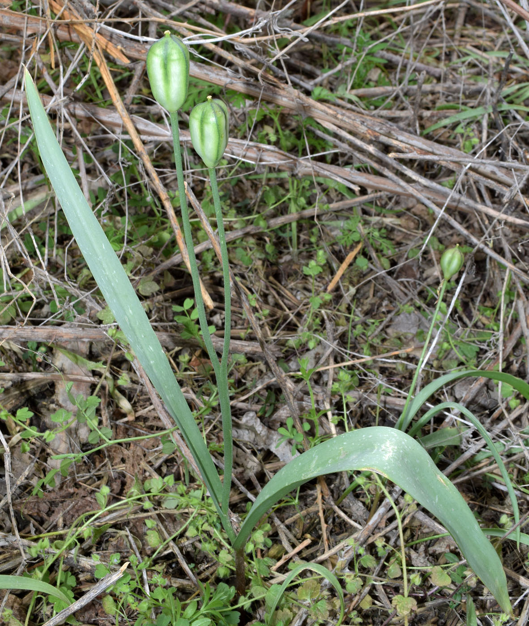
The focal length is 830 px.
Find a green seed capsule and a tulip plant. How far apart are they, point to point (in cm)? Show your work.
Green seed capsule: at (168, 71), depth ≈ 28.9 cm
Tulip plant: at (156, 365), depth ≈ 32.5 cm
Gap in the image plane ≈ 10.5 cm
Depth gap = 32.5 - 28.9 = 3.6 cm
Distance = √(gap in the image plane² + depth gap²) = √(10.5² + 3.6²) = 11.1 cm
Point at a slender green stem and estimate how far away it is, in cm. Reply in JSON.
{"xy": [205, 332], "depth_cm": 33.3}
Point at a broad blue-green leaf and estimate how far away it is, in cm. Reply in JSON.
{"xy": [116, 289], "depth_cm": 32.0}
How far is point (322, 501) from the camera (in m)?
0.412
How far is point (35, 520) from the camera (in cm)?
40.1
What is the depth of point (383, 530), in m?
0.399
